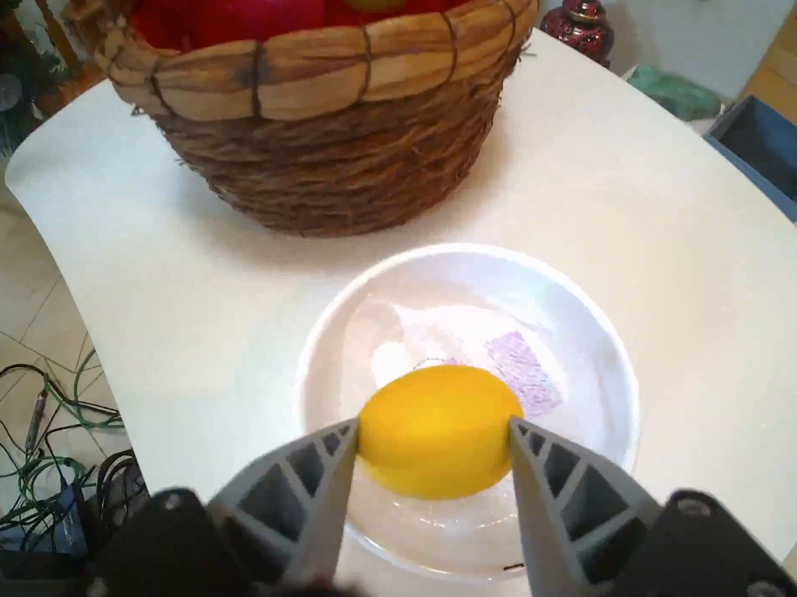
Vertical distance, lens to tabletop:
0.211 metres.
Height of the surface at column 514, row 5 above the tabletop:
0.122 metres.
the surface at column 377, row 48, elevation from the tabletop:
0.124 metres.
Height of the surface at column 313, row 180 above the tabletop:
0.060 metres.
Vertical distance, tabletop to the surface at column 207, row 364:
0.000 metres.
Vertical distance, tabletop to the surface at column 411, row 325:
0.024 metres.
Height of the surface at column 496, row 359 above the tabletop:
0.015 metres.
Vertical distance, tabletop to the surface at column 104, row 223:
0.000 metres.
